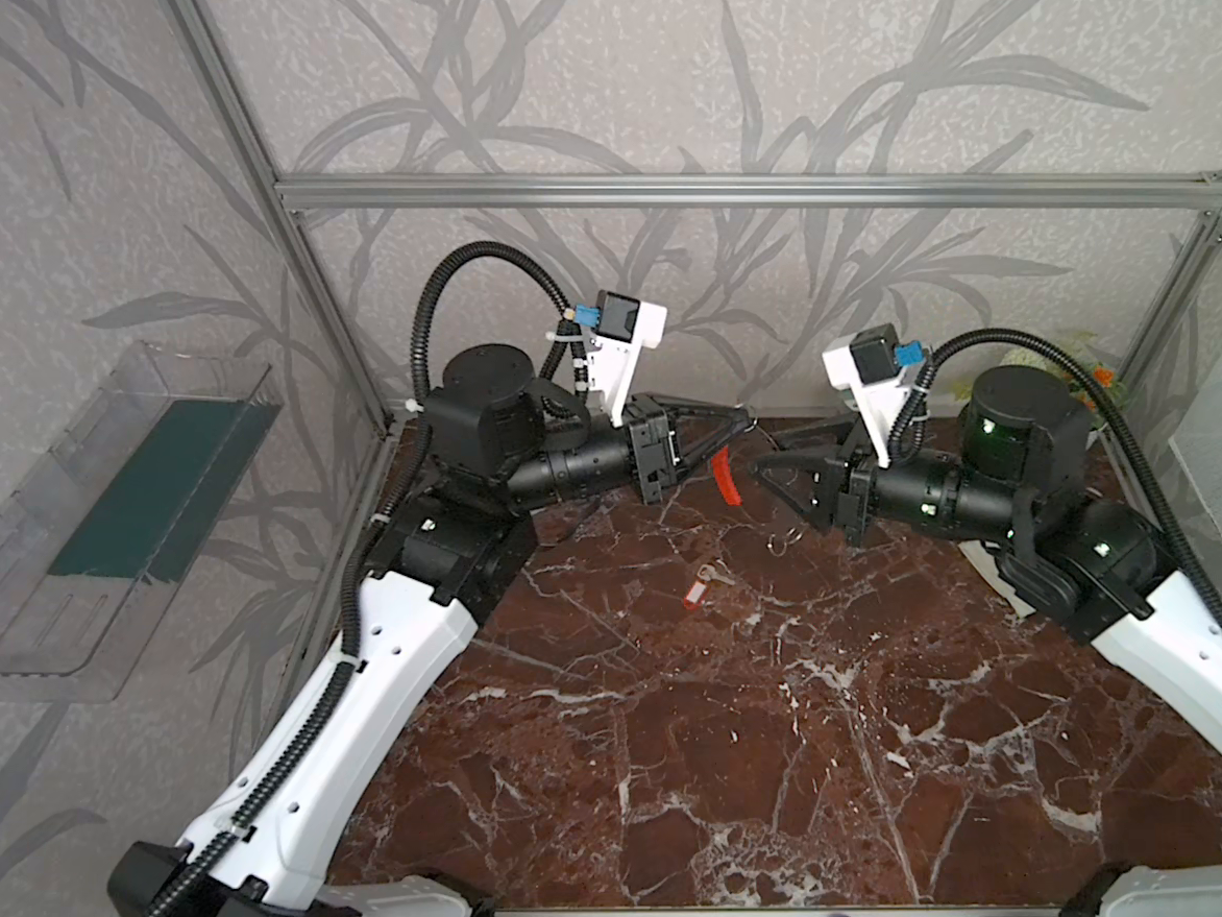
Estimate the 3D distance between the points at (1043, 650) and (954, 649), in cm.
11.1
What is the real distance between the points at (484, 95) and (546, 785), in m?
0.80
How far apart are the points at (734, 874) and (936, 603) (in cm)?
42.9
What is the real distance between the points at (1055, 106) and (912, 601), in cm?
63.5
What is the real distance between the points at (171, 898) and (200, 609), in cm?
58.6
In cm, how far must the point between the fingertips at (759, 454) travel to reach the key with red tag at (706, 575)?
46.8
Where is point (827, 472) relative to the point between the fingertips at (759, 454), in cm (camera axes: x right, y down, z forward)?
4.4, 1.5, -6.4
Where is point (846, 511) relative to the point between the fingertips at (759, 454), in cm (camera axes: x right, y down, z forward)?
5.6, 4.3, -7.0
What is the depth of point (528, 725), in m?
0.92
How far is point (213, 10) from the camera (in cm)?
82.3
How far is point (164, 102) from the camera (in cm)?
80.7
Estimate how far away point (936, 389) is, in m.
0.52
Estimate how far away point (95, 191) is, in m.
0.71
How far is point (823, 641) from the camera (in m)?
0.98
